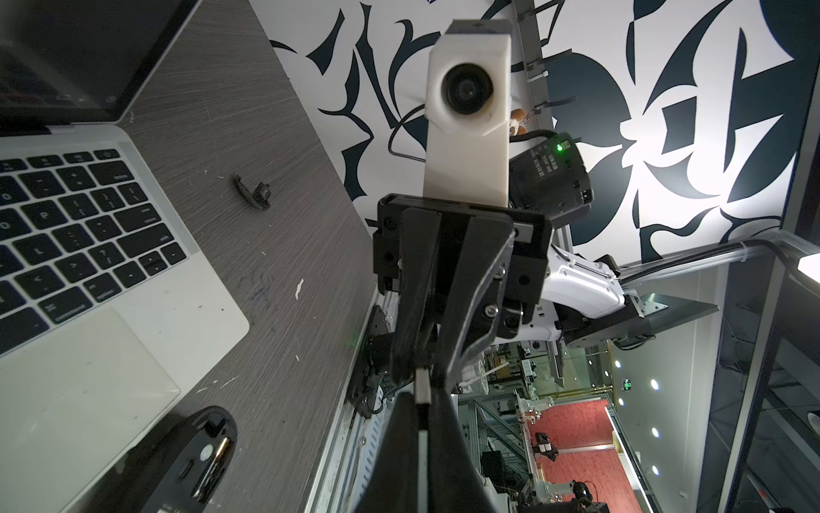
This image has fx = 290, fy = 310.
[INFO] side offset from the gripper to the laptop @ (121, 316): left 23.2 cm
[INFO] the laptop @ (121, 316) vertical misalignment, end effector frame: down 5.8 cm
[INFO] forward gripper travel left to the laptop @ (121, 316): 11.5 cm
